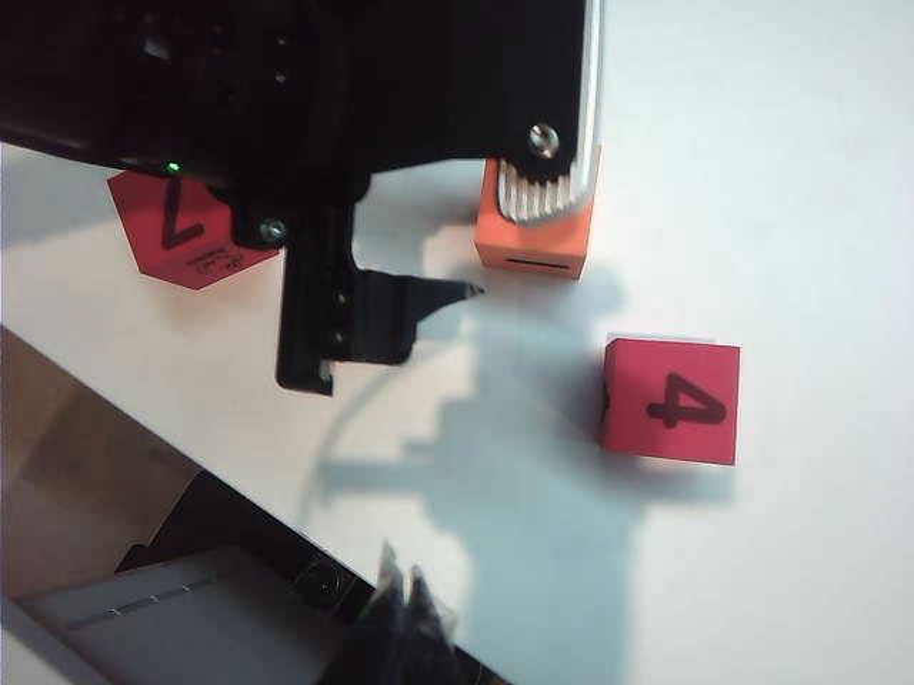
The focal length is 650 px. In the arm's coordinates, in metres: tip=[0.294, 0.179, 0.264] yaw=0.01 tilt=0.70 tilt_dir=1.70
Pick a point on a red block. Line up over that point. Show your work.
Red block: pixel (671, 391)
Going straight down, the gripper lands at: (500, 482)
Offset right in the picture ≈ 0.074 m
Offset up in the picture ≈ 0.043 m
Picture right, in the arm's axes = (cos(yaw), sin(yaw)) = (cos(0.01), sin(0.01)) = (1.000, 0.010)
Picture up, in the arm's axes = (-sin(yaw), cos(yaw)) = (-0.010, 1.000)
Move = offset right · picture right + offset up · picture up = 0.074 · (1.000, 0.010) + 0.043 · (-0.010, 1.000) = (0.074, 0.044) m
Target = tip + move = (0.294, 0.179) + (0.074, 0.044) = (0.368, 0.223) m
Distance to move = √(0.074² + 0.044²) = 0.086 m
Lined up to begin with (within 0.02 m)? 0.086 ≥ 0.02, so no
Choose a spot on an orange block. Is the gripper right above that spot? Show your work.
Orange block: pixel (553, 249)
Going straight down, the gripper lands at: (500, 482)
Offset right in the picture ≈ 0.025 m
Offset up in the picture ≈ 0.105 m
Picture right, in the arm's axes = (cos(yaw), sin(yaw)) = (cos(0.01), sin(0.01)) = (1.000, 0.010)
Picture up, in the arm's axes = (-sin(yaw), cos(yaw)) = (-0.010, 1.000)
Move = offset right · picture right + offset up · picture up = 0.025 · (1.000, 0.010) + 0.105 · (-0.010, 1.000) = (0.024, 0.105) m
Target = tip + move = (0.294, 0.179) + (0.024, 0.105) = (0.318, 0.284) m
Distance to move = √(0.024² + 0.105²) = 0.108 m
Lined up (within 0.02 m)? 0.108 ≥ 0.02, so no
